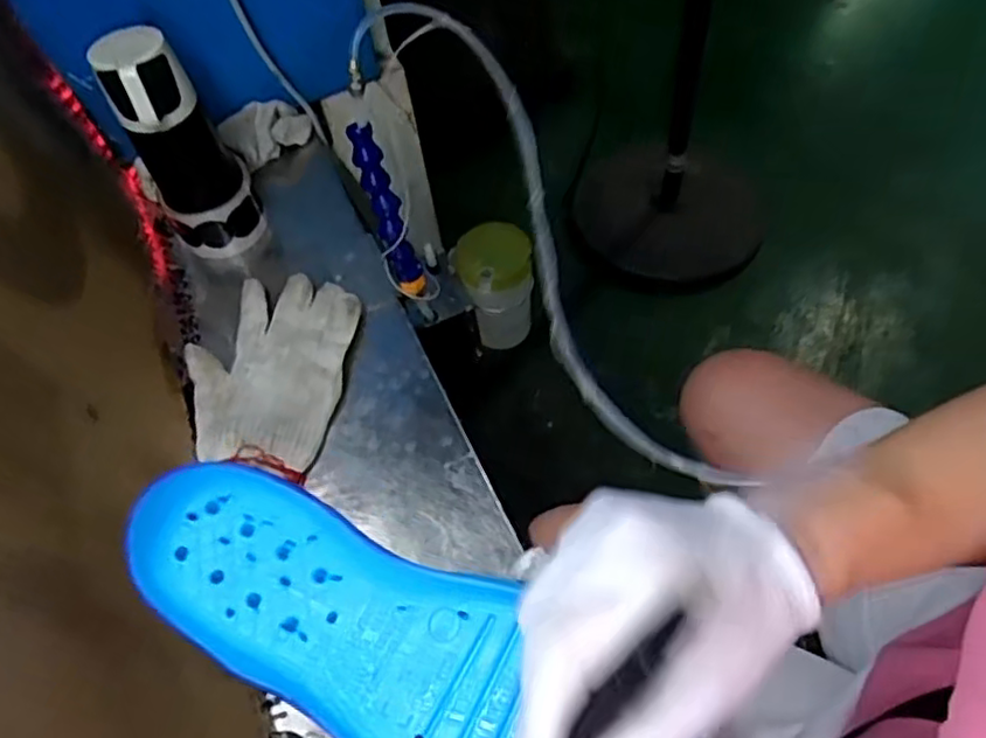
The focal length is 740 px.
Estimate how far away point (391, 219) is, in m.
0.61
